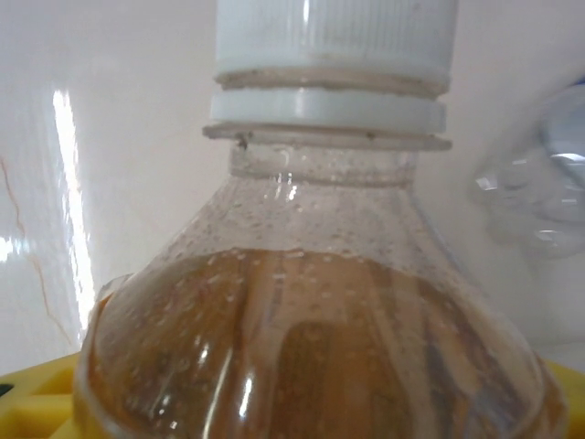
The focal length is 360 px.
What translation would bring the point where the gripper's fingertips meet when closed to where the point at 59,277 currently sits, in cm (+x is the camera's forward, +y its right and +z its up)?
(7.0, -10.8, 0.7)

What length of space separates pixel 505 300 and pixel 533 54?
0.474 ft

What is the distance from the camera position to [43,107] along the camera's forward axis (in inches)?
6.67

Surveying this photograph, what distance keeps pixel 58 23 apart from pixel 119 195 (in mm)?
90

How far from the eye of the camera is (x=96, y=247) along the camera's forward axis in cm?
16.7

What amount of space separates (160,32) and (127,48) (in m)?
0.018

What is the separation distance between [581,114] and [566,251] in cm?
7.9

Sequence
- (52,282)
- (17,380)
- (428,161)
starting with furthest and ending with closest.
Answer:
(428,161) > (52,282) > (17,380)

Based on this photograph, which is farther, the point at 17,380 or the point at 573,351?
the point at 573,351

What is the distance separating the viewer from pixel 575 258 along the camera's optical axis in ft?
0.664

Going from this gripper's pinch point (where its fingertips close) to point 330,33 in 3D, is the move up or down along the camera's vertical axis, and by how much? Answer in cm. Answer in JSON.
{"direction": "up", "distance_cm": 7.2}

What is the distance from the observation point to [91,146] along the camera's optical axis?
17.1 centimetres

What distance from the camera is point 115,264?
6.60 inches

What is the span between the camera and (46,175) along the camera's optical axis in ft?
0.548

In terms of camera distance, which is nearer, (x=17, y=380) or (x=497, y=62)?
(x=17, y=380)

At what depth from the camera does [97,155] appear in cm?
17.1

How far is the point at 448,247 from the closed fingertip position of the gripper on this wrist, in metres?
0.127

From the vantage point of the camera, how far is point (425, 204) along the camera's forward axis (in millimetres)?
192

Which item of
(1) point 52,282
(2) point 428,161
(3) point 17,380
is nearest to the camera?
(3) point 17,380

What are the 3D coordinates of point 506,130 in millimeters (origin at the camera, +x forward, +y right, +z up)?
(203, 123, 51)

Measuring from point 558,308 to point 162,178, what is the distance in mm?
224

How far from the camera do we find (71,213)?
0.548 feet

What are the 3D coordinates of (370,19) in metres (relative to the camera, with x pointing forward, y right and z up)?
(0.074, 0.017, 0.041)

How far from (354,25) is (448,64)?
0.153 meters

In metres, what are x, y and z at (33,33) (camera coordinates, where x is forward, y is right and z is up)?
(0.172, -0.124, 0.090)

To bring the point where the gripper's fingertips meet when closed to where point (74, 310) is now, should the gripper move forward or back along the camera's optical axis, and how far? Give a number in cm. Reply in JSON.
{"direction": "forward", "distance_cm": 7.0}

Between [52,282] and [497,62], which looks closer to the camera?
[52,282]
